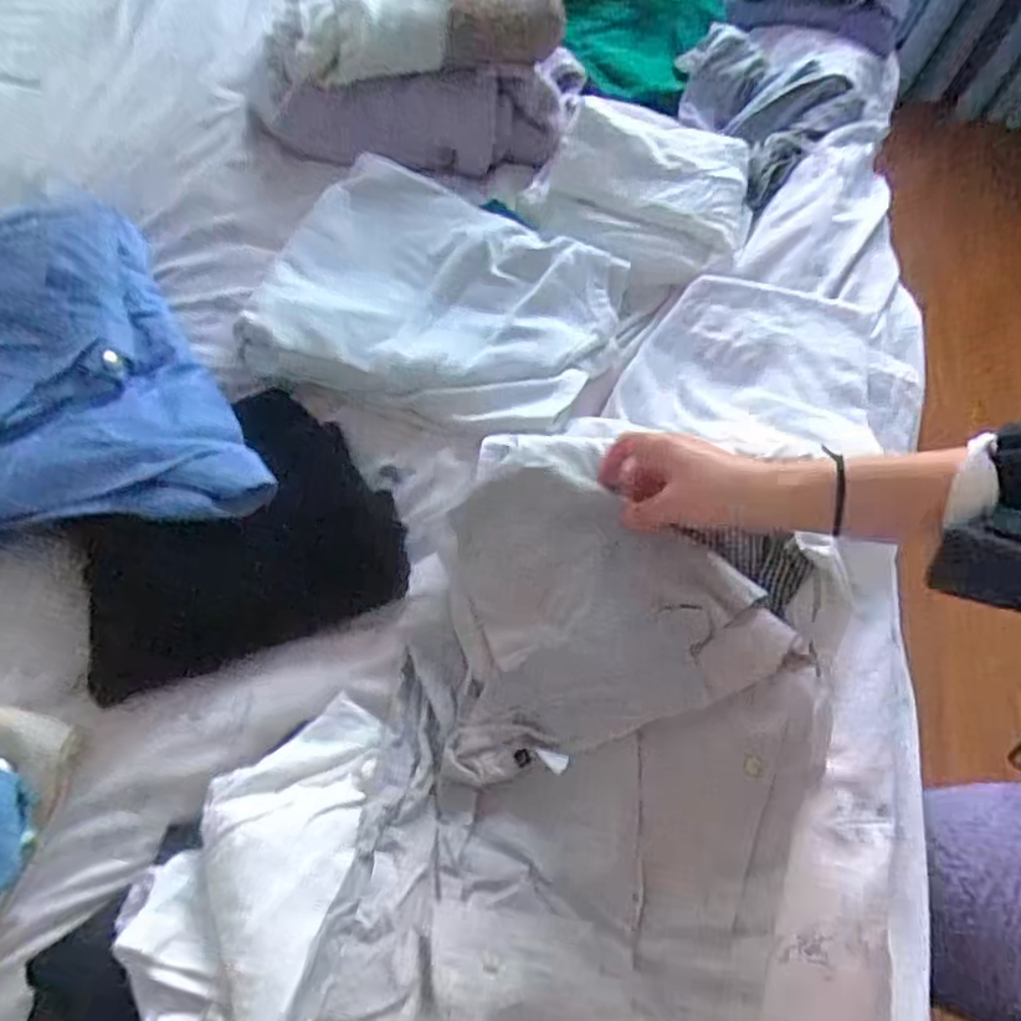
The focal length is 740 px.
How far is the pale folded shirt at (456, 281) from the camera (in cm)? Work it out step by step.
Edges: (279, 251), (590, 381)
Actual size ≈ 31.0 cm
Apparent size = sqrt((590 - 279)^2 + (381 - 251)^2) = 337 px
Depth = focal length * actual size / apparent size = 740 * 31.0 / 337 = 68.1 cm
